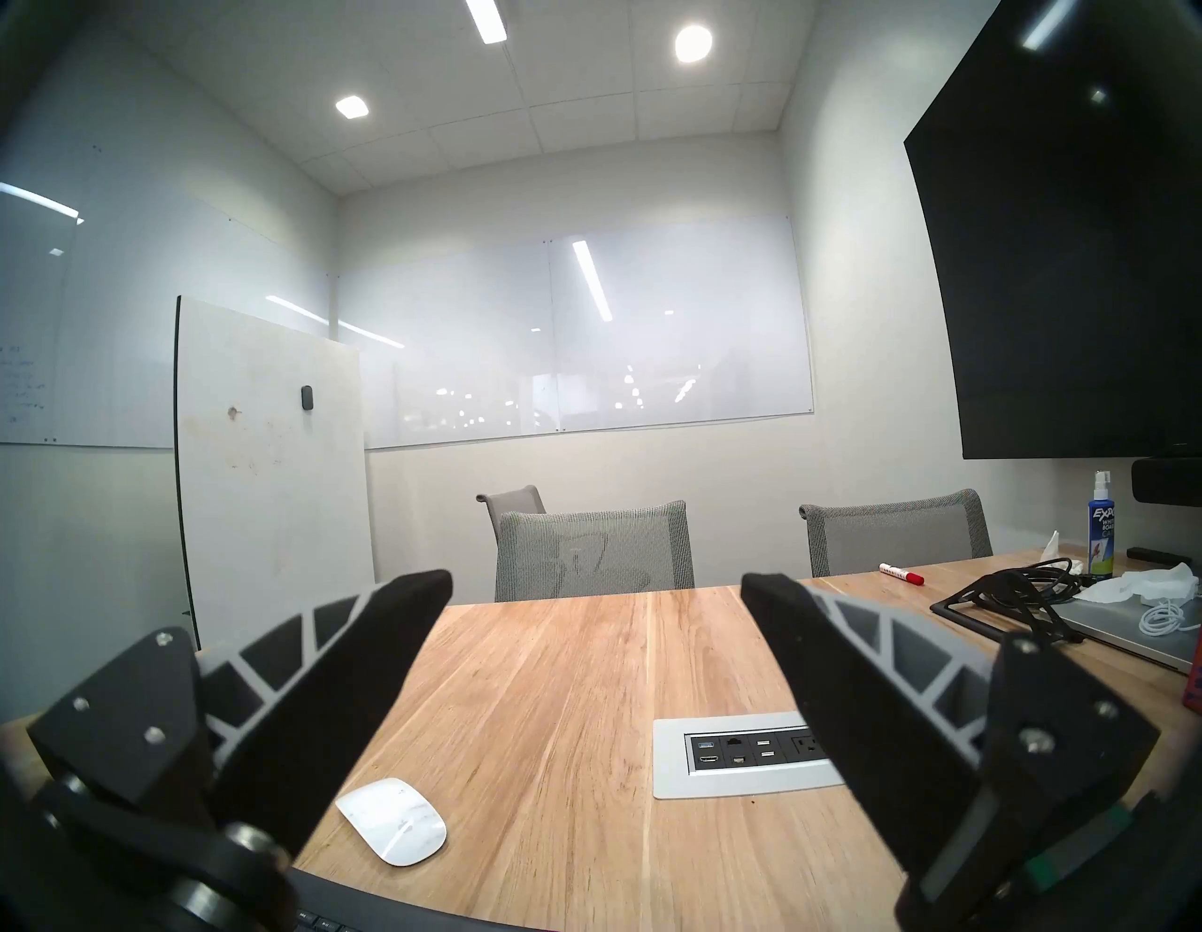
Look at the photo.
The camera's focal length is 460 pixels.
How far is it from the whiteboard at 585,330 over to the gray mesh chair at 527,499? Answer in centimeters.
122.5

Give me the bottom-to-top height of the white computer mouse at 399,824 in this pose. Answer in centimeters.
1.9

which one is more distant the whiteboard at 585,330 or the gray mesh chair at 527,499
whiteboard

